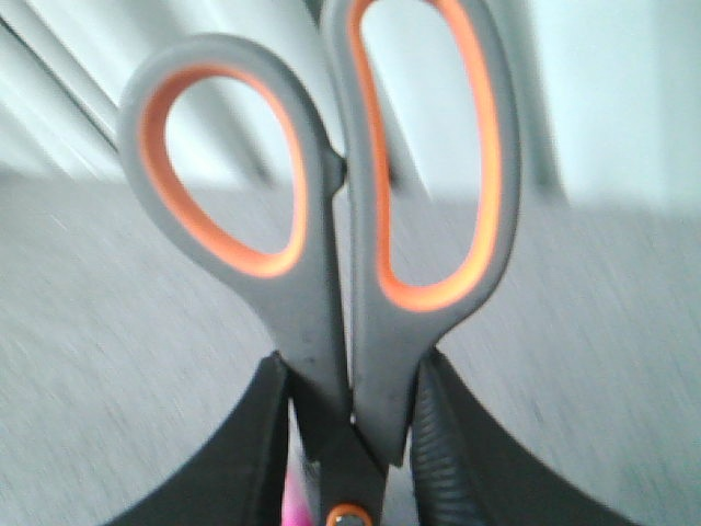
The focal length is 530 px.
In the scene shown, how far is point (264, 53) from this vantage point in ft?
0.324

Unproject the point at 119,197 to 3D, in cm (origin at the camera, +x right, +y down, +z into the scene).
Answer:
(-29.6, -6.8, 68.0)

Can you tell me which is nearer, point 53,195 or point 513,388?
point 513,388

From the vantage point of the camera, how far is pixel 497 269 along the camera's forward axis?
0.117 meters

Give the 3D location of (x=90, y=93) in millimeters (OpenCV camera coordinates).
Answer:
(-268, -160, 549)

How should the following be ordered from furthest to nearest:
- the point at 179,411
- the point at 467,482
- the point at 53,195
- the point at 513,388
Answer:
1. the point at 53,195
2. the point at 179,411
3. the point at 513,388
4. the point at 467,482

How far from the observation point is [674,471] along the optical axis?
29.0 cm

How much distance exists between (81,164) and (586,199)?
60.2cm

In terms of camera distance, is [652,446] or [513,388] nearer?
[652,446]

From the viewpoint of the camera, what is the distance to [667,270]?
36.7cm

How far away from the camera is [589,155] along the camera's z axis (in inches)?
15.40

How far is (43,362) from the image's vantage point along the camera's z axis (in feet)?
1.719

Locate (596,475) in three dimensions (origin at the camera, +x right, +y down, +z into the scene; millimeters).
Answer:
(135, 124, 302)

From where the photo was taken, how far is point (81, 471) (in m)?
0.421

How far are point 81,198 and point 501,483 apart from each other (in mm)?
753

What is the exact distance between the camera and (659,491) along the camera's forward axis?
0.287m

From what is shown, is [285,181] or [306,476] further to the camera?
[285,181]

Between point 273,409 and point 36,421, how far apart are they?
482 mm

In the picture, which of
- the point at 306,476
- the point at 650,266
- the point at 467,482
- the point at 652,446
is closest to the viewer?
the point at 467,482

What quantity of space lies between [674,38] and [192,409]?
41.0 cm

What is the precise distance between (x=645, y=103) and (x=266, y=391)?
33.2cm

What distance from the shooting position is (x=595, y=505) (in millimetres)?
62

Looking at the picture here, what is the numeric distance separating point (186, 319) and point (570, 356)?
33.0cm
